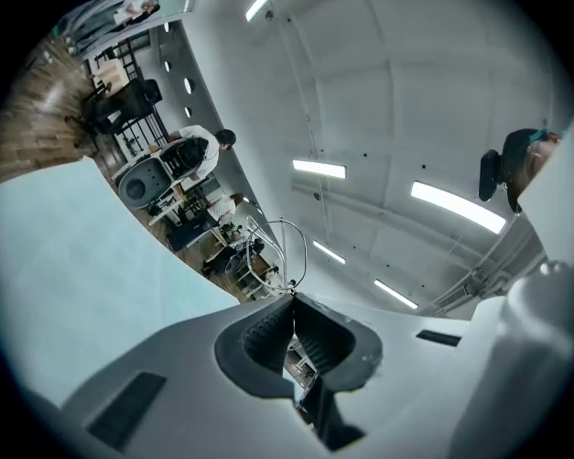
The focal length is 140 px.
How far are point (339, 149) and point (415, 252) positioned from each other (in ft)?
9.352

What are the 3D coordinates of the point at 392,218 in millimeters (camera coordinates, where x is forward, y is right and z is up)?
(2472, 2210, 226)

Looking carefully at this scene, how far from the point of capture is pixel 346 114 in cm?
200.7

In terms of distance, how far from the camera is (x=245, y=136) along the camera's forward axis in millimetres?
2939

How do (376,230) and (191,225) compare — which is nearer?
(191,225)

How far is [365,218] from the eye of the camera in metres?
2.958

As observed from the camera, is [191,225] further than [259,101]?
No

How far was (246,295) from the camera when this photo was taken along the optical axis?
3.993 metres

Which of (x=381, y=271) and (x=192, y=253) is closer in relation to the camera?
(x=192, y=253)

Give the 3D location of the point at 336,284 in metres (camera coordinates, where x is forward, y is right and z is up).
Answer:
(4.243, 1.626, -1.827)

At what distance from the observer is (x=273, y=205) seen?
13.866 ft

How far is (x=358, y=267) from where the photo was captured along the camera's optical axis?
4.250 m

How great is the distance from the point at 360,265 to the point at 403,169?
319.3 cm

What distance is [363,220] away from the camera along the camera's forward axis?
3.133 meters

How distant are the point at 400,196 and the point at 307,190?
2379 millimetres

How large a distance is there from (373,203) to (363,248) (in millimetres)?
1520

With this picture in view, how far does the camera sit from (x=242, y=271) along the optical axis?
488.6 centimetres
